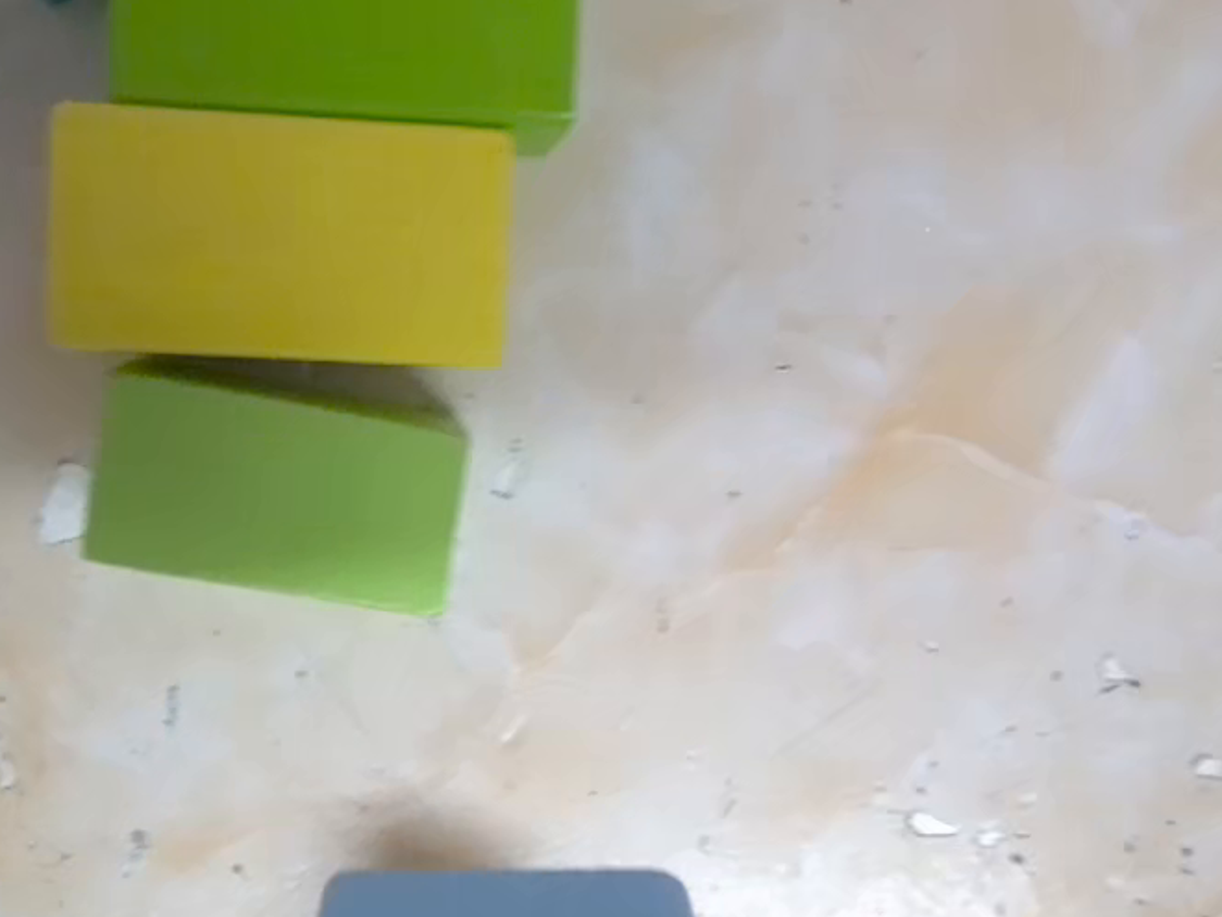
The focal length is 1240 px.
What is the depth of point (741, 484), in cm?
19.9
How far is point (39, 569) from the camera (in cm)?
18.9
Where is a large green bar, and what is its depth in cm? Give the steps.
Pixel: (269, 488)
Edge pixels: (99, 457), (455, 519)
Span in pixels = √((455 - 99)² + (519 - 457)²) = 361 px
Actual span ≈ 4.8 cm
Depth = focal length · actual span / span in pixels = 1240 · 4.8 / 361 = 16.5 cm
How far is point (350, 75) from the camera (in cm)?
15.9
